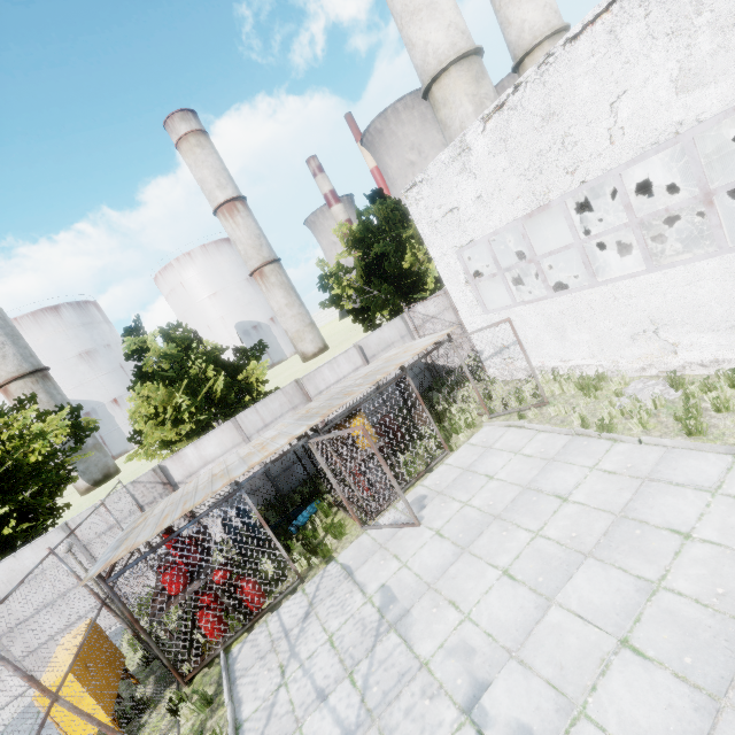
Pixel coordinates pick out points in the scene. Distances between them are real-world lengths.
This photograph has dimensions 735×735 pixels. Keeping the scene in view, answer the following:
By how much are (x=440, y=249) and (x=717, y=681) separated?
1209 centimetres

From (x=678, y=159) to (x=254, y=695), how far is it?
3108 centimetres

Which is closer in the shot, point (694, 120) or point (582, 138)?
point (694, 120)

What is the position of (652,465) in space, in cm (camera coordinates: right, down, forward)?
(544, 187, 700)

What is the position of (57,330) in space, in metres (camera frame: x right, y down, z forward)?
(-64.80, -7.81, 76.94)

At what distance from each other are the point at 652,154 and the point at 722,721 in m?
8.90

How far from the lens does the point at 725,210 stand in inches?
422

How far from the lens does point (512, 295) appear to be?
11.9 meters

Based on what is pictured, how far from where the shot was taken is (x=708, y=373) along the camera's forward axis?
8.57 metres

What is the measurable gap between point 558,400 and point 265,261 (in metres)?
56.0

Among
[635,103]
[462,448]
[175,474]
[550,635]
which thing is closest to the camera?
[550,635]

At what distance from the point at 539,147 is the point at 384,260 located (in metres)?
10.6

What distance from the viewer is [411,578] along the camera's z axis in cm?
747

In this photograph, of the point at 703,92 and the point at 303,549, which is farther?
the point at 303,549

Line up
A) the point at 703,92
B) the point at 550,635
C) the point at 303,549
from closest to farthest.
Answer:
1. the point at 550,635
2. the point at 703,92
3. the point at 303,549

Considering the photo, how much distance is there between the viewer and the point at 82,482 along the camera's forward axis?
4844cm

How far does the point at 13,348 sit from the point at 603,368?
62.9 meters

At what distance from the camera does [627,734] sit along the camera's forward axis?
3.96 metres

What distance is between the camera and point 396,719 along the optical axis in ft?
17.2

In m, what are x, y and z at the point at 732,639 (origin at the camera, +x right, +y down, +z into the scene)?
(4.20, 3.13, 4.23)

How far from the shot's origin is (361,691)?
586cm

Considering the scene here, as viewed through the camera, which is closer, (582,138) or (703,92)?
(703,92)

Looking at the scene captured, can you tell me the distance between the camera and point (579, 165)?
332 inches
